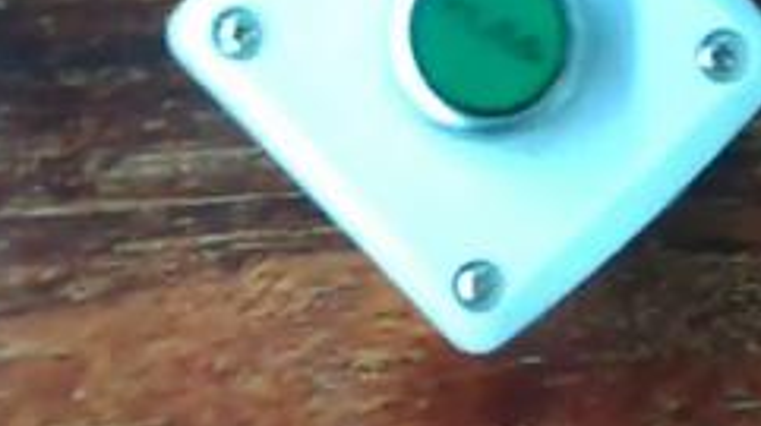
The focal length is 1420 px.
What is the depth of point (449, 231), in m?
0.22
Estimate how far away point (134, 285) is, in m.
0.29
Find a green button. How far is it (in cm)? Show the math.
Position in the image: (487, 17)
Endpoints: (408, 34), (569, 34)
Size in the image = 569 − 408 = 161 px
True size ≈ 2.3 cm
Depth = focal length × true size / size in the image = 1420 × 2.3 / 161 = 20.3 cm
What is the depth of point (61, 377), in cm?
29.0
